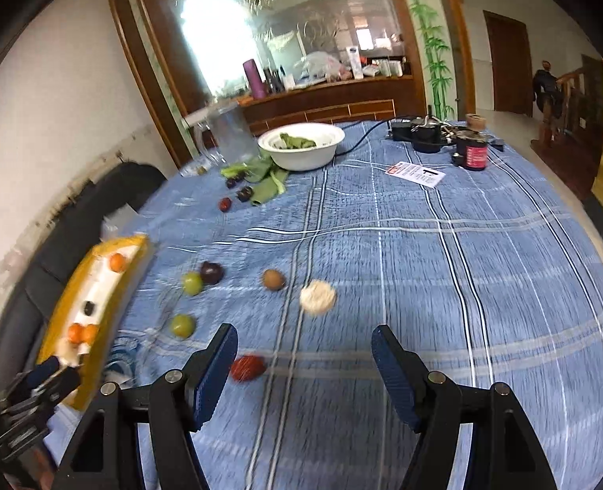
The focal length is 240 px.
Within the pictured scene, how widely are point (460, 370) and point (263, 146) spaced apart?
401 millimetres

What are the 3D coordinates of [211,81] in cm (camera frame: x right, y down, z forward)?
(-55.3, -102.6, 117.9)

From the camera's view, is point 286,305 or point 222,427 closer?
point 222,427

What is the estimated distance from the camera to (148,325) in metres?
0.241

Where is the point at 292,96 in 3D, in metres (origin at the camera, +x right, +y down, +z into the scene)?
(-0.043, -0.673, 0.949)

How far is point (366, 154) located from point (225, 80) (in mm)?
1251

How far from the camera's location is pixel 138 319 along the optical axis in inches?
9.98

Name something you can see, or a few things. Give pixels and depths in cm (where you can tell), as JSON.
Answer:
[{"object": "white bowl", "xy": [302, 145]}, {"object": "blue tablecloth", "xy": [426, 268], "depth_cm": 20.4}, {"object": "pale fuzzy ball", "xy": [318, 296], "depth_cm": 19.9}, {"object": "red fruit", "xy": [248, 367], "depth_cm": 16.4}]

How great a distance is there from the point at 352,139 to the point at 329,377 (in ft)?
1.513

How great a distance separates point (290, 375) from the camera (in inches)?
6.50

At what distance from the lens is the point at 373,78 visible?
820mm

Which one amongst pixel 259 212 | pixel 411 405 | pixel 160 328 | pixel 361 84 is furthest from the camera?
pixel 361 84

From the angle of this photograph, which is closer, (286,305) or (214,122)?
(286,305)

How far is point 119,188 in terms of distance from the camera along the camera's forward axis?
40.51 inches

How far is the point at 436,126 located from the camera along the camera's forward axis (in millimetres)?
342

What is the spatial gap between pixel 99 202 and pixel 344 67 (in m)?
1.337

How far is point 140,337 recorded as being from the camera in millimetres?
229

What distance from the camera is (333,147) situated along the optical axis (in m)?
0.376
